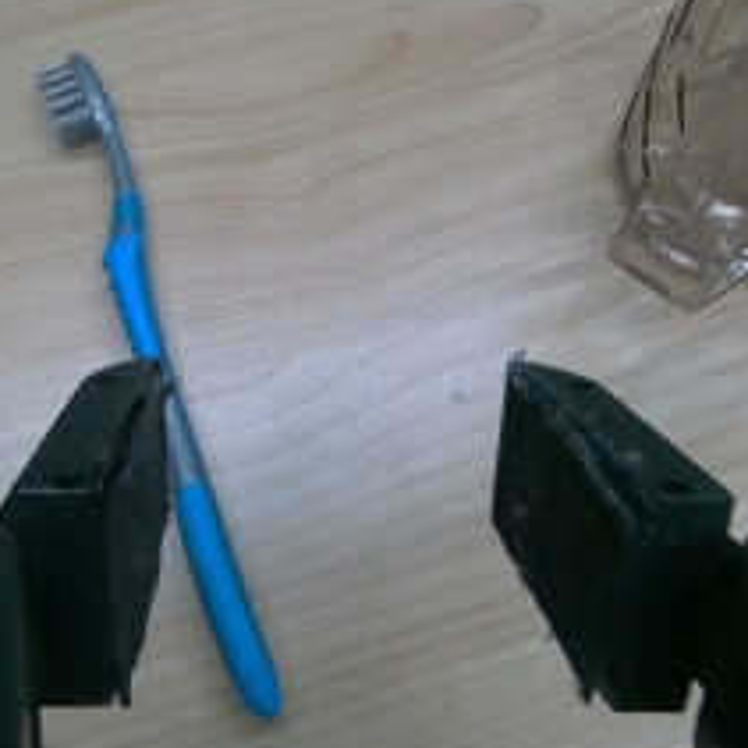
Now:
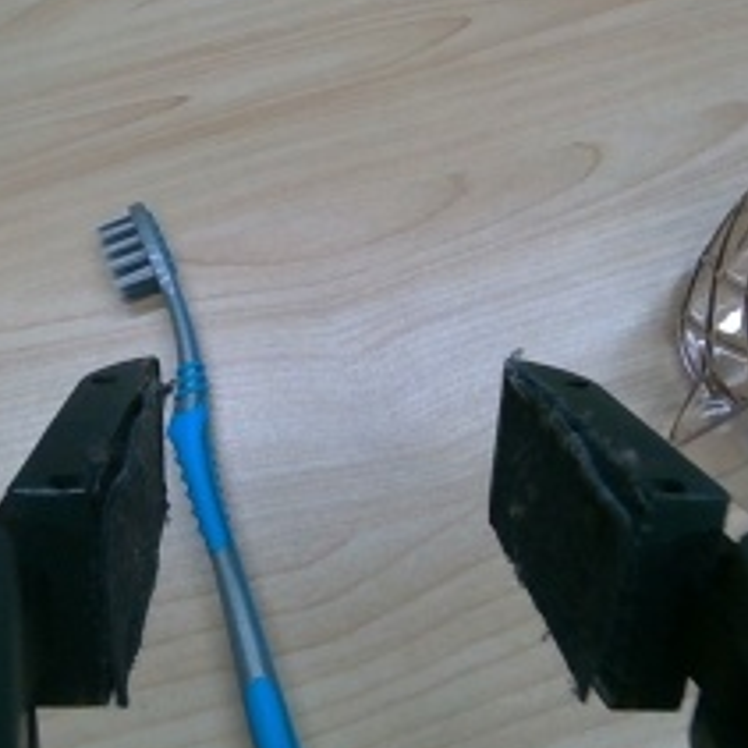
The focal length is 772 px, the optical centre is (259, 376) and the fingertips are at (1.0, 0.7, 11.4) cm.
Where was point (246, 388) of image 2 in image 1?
[187, 225]
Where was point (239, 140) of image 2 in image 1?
[182, 3]
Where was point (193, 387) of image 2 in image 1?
[128, 218]
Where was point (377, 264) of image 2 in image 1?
[320, 112]
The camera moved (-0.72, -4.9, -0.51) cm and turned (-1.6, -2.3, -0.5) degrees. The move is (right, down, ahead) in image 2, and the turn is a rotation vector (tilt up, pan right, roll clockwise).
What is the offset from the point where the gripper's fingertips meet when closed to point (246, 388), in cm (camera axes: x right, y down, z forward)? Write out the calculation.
Same point in image 1: (187, 225)
Lens distortion: small
With the camera's turn undone = (187, 225) rotated by (1.6, 2.3, 0.5) degrees = (219, 202)
Parallax in y = 202 - 388 = -186 px
Pixels from centre = 202 - 376 = -174 px
Depth = (focal length * move down - pixels from centre * move ahead) / parallax = (772 * (-4.9) - (-174) * (-0.51)) / (-186) = (-3782.8 - 88.74) / (-186) = -3871.54 / (-186) = 20.8 cm
Right of the camera = (x - centre x) * depth / focal length = (246 - 259) * 20.8 / 772 = -0.4 cm
Down from the camera = (y - centre y) * depth / focal length = (388 - 376) * 20.8 / 772 = 0.3 cm
From the fingertips = (right, down, depth) - fingertips = (-0.4, 0.3, 20.8) - (1.0, 0.7, 11.4) = (-1.4, -0.4, 9.4) cm
If I closed now, would that point be between the fingertips? no
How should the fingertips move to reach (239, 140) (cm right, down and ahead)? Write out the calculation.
Same point in image 1: (182, 3)
Lens distortion: small
With the camera's turn undone = (182, 3) rotated by (1.6, 2.3, 0.5) degrees = (216, -23)
Parallax in y = -23 - 140 = -163 px
Pixels from centre = -23 - 376 = -399 px
Depth = (focal length * move down - pixels from centre * move ahead) / parallax = (772 * (-4.9) - (-399) * (-0.51)) / (-163) = (-3782.8 - 203.49) / (-163) = -3986.29 / (-163) = 24.5 cm
Right of the camera = (x - centre x) * depth / focal length = (239 - 259) * 24.5 / 772 = -0.6 cm
Down from the camera = (y - centre y) * depth / focal length = (140 - 376) * 24.5 / 772 = -7.5 cm
From the fingertips = (right, down, depth) - fingertips = (-0.6, -7.5, 24.5) - (1.0, 0.7, 11.4) = (-1.6, -8.2, 13.1) cm
If I closed now, would that point be between the fingertips? no
